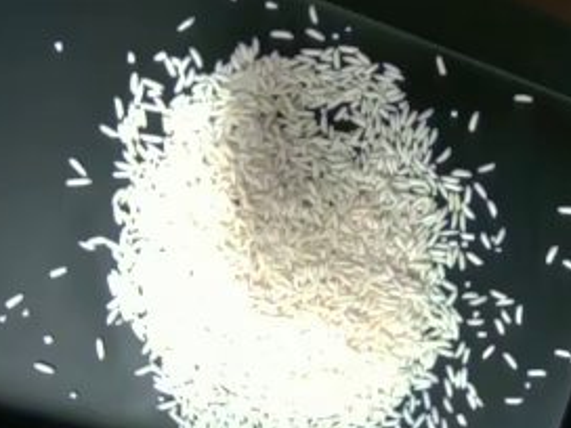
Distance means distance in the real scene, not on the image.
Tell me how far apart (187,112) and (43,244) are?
62mm

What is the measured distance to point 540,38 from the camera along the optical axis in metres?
0.214

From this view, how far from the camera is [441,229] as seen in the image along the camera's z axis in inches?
9.15

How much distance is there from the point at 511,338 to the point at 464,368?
0.020 m

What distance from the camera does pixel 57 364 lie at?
23.4 centimetres

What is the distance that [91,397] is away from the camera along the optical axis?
0.768 ft

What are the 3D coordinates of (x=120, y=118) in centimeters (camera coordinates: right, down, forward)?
(-5.1, -3.0, 23.4)

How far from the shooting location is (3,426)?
0.770ft

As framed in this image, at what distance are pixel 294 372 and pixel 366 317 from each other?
0.099ft

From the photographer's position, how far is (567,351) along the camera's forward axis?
233mm

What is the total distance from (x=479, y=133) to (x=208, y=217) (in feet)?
0.317

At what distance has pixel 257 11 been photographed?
23.3 centimetres

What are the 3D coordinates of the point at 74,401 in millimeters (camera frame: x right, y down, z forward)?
(-67, 61, 234)

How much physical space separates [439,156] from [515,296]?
0.187 feet

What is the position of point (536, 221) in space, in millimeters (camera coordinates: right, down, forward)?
(89, 2, 233)

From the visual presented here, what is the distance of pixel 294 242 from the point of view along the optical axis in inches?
9.14

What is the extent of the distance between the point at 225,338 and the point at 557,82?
0.473 ft

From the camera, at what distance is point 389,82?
0.763ft
